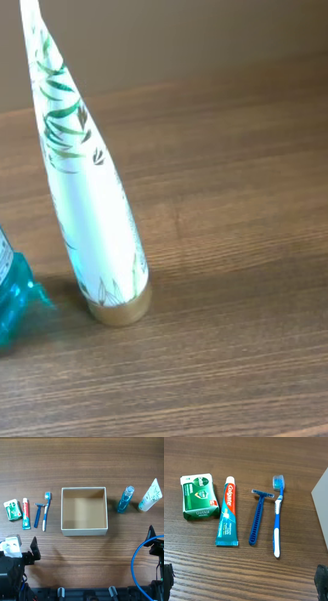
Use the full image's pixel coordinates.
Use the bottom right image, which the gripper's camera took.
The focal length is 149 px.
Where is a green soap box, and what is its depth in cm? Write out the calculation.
Pixel: (197, 498)
Edges: (182, 498), (214, 494)
Span in the image = √((214 − 182)² + (498 − 494)²) = 32 px
Physical span ≈ 5.1 cm
Distance from the camera = focal length × physical span ÷ span in the image = 149 × 5.1 ÷ 32 = 23.7 cm
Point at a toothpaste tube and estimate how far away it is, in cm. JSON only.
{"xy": [227, 511], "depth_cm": 24.7}
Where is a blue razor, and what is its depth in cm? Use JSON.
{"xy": [257, 516], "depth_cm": 26.0}
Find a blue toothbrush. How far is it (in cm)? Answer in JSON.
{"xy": [278, 515], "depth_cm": 26.5}
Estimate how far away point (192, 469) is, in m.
0.33
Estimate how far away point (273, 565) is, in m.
0.22
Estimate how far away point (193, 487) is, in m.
0.25
